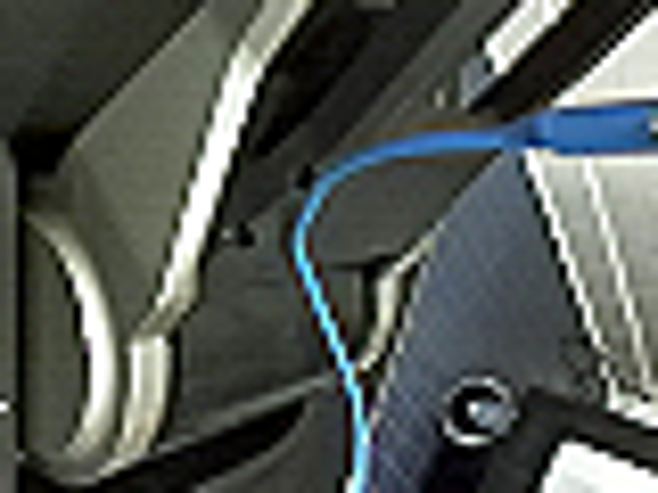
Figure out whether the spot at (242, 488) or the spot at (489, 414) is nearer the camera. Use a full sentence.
Comparing the spot at (489, 414) with the spot at (242, 488), the nearer to the camera is the spot at (242, 488).
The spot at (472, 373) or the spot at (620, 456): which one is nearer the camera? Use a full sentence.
Between the spot at (620, 456) and the spot at (472, 373), the nearer to the camera turns out to be the spot at (620, 456).
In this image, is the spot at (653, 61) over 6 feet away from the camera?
No
